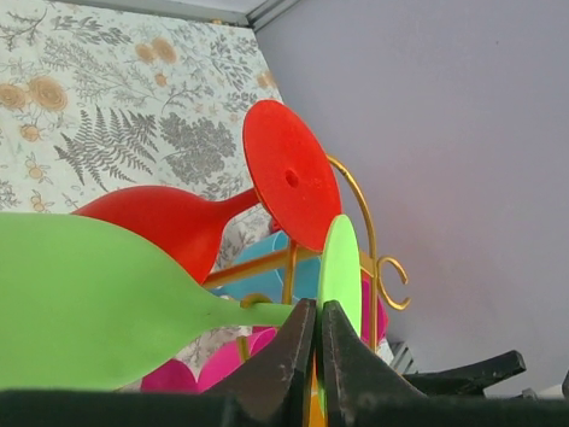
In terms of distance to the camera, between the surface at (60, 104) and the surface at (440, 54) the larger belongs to the surface at (440, 54).
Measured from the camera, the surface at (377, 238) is 94.4 centimeters away.
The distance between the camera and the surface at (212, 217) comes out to 25.4 centimeters.
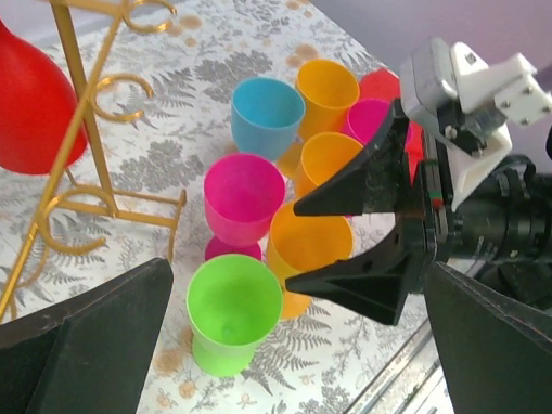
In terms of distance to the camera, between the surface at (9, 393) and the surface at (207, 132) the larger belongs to the surface at (207, 132).
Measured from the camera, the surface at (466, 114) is 18.4 centimeters away.
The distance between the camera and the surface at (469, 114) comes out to 18.4 centimeters.
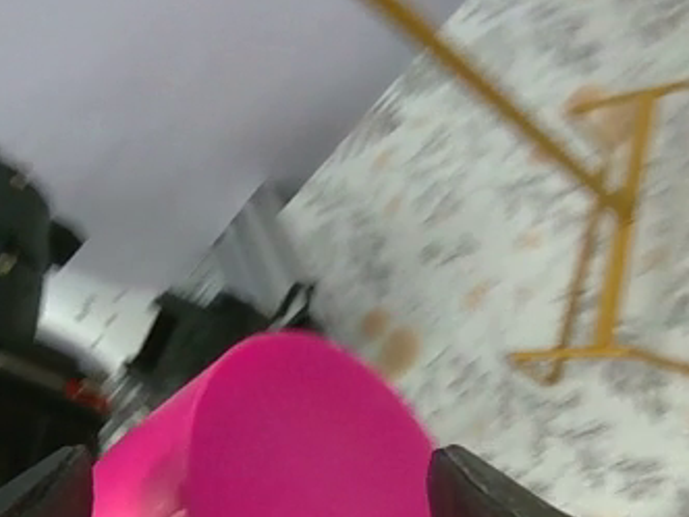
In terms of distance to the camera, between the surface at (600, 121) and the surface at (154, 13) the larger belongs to the surface at (154, 13).
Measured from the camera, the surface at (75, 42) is 69.8 centimeters away.
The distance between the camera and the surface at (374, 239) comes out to 64.7 centimeters.
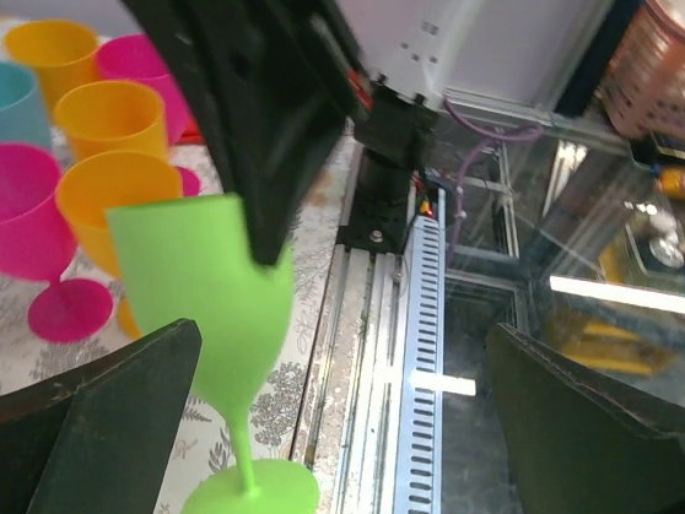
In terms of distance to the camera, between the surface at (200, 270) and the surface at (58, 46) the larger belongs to the surface at (58, 46).
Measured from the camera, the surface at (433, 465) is 40.9 centimeters away.
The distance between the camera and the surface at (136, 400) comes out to 10.7 centimeters.
